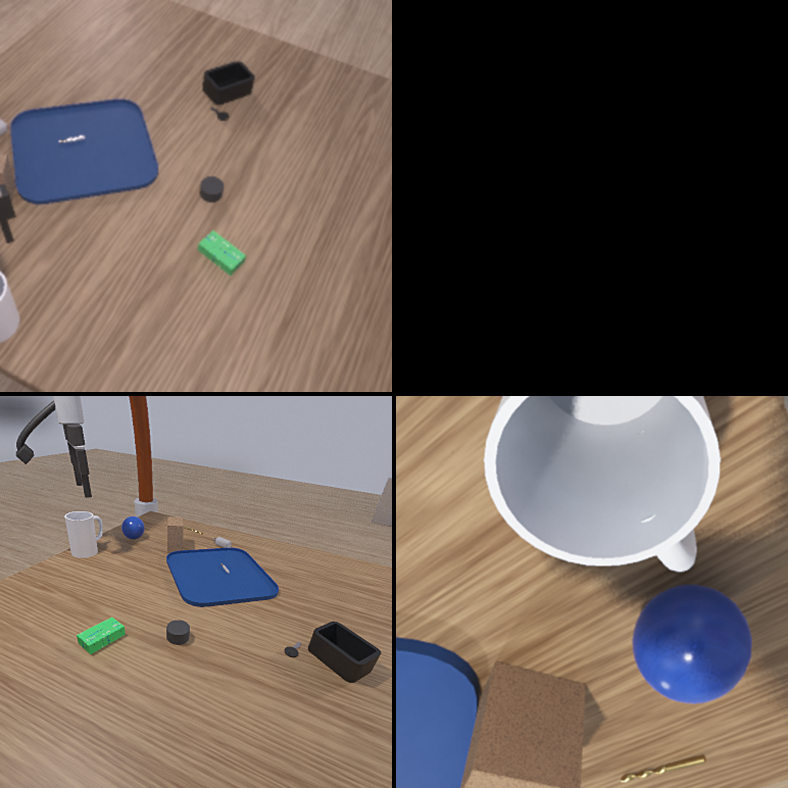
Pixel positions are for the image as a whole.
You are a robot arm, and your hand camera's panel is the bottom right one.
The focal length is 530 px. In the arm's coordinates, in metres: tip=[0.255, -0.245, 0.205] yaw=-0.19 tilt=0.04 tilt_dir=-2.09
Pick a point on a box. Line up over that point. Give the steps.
Box: at (526, 744)
Spot straight below the gripper: (612, 402)
Offset right in the picture ~ -0.056 m
Offset up in the picture ~ -0.197 m
Picture right, in the arm's axes = (cos(yaw), sin(yaw)) = (cos(-0.19), sin(-0.19)) = (0.982, -0.189)
Picture up, in the arm's axes = (-sin(yaw), cos(yaw)) = (0.189, 0.982)
Move = offset right * picture right + offset up * picture up = -0.056 * (0.982, -0.189) + (-0.197) * (0.189, 0.982) = (-0.092, -0.183) m
Target = tip + move = (0.255, -0.245) + (-0.092, -0.183) = (0.163, -0.428) m
Distance to move = sqrt((-0.092)**2 + (-0.183)**2) = 0.205 m
Lined up to begin with (within 0.02 m)? 0.205 >= 0.02, so no
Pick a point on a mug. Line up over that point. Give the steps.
Mug: at (604, 430)
Spot straight below the gripper: (612, 402)
Offset right in the picture ~ -0.004 m
Offset up in the picture ~ -0.011 m
Picture right, in the arm's axes = (cos(yaw), sin(yaw)) = (cos(-0.19), sin(-0.19)) = (0.982, -0.189)
Picture up, in the arm's axes = (-sin(yaw), cos(yaw)) = (0.189, 0.982)
Move = offset right * picture right + offset up * picture up = -0.004 * (0.982, -0.189) + (-0.011) * (0.189, 0.982) = (-0.006, -0.010) m
Target = tip + move = (0.255, -0.245) + (-0.006, -0.010) = (0.249, -0.255) m
Distance to move = sqrt((-0.006)**2 + (-0.010)**2) = 0.012 m
Lined up to begin with (within 0.02 m)? 0.012 < 0.02, so yes
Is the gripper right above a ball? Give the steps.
Ball: at (692, 644)
Spot straight below the gripper: (612, 402)
Offset right in the picture ~ 0.039 m
Offset up in the picture ~ -0.106 m
Picture right, in the arm's axes = (cos(yaw), sin(yaw)) = (cos(-0.19), sin(-0.19)) = (0.982, -0.189)
Picture up, in the arm's axes = (-sin(yaw), cos(yaw)) = (0.189, 0.982)
Move = offset right * picture right + offset up * picture up = 0.039 * (0.982, -0.189) + (-0.106) * (0.189, 0.982) = (0.018, -0.111) m
Target = tip + move = (0.255, -0.245) + (0.018, -0.111) = (0.273, -0.356) m
Distance to move = sqrt(0.018**2 + (-0.111)**2) = 0.112 m
Lined up (within 0.02 m)? 0.112 >= 0.02, so no
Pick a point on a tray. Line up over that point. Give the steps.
Tray: at (413, 693)
Spot straight below the gripper: (612, 402)
Offset right in the picture ~ -0.148 m
Offset up in the picture ~ -0.219 m
Picture right, in the arm's axes = (cos(yaw), sin(yaw)) = (cos(-0.19), sin(-0.19)) = (0.982, -0.189)
Picture up, in the arm's axes = (-sin(yaw), cos(yaw)) = (0.189, 0.982)
Move = offset right * picture right + offset up * picture up = -0.148 * (0.982, -0.189) + (-0.219) * (0.189, 0.982) = (-0.187, -0.187) m
Target = tip + move = (0.255, -0.245) + (-0.187, -0.187) = (0.068, -0.432) m
Distance to move = sqrt((-0.187)**2 + (-0.187)**2) = 0.264 m
Lined up to begin with (within 0.02 m)? 0.264 >= 0.02, so no
